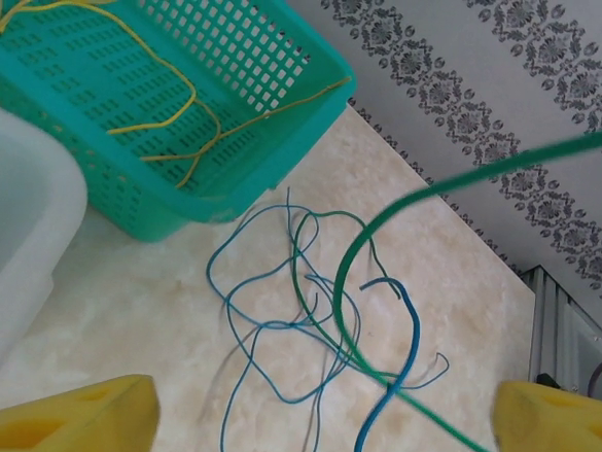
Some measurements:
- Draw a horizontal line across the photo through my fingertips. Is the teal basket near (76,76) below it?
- No
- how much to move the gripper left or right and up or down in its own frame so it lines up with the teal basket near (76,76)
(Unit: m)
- Left 0.203 m, up 0.056 m
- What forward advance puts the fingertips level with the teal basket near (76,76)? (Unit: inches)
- 11.2 in
